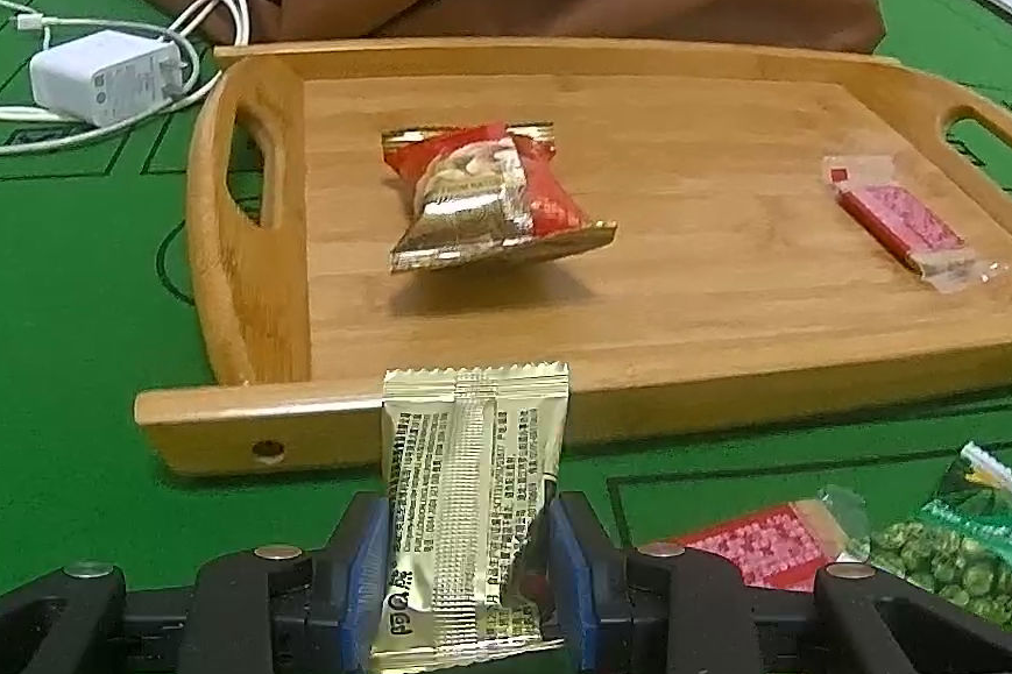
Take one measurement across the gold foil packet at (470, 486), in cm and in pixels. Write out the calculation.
Real size: about 5.4 cm
Edge pixels: (461, 666), (477, 368)
Size in pixels = sqrt((477 - 461)^2 + (666 - 368)^2) = 298 px
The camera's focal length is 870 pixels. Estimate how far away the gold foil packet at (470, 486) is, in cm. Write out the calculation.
Distance = focal length * real size / size in pixels = 870 * 5.4 / 298 = 15.8 cm
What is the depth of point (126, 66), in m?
0.38
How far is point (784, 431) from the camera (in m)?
0.24
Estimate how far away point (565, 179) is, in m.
0.34
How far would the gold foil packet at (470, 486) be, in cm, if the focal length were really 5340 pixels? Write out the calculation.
Distance = focal length * real size / size in pixels = 5340 * 5.4 / 298 = 96.8 cm
